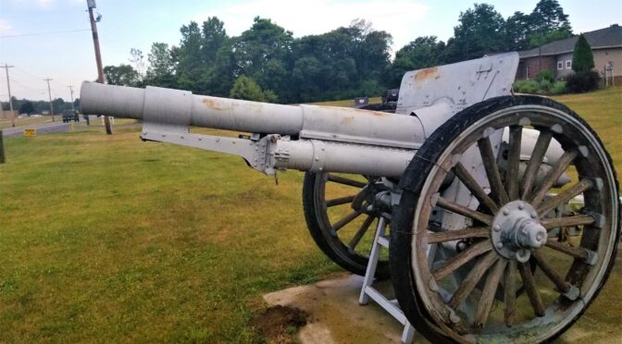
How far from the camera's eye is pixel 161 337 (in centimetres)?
397

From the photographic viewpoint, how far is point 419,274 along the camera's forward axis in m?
2.86

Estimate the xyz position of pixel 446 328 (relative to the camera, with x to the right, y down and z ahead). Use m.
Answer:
(0.81, 0.94, 2.98)

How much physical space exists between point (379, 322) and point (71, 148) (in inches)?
825

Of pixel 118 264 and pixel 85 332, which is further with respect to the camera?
pixel 118 264

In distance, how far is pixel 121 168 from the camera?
1455cm

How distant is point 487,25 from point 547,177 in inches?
2884

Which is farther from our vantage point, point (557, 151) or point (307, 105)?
point (557, 151)

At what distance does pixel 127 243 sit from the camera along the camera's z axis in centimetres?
681

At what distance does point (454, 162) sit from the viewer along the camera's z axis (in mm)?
2891

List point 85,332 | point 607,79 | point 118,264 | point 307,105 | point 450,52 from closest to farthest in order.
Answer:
point 307,105 < point 85,332 < point 118,264 < point 607,79 < point 450,52

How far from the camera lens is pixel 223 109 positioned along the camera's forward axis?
10.8ft

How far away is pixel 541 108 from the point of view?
3088 millimetres

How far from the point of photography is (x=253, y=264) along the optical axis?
5672 mm

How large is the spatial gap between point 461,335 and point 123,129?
36290mm

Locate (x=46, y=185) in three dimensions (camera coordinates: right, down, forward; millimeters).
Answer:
(-6327, 321, 11977)

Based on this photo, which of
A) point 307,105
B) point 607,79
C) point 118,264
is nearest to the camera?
point 307,105

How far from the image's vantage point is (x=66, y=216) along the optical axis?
8.62 meters

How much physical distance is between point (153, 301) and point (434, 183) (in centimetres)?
314

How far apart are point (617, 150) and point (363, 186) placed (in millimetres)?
10172

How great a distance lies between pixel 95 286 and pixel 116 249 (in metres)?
1.41

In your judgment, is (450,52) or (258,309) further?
(450,52)

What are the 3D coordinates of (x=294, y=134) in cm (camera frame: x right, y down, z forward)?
(-11, -26, 349)
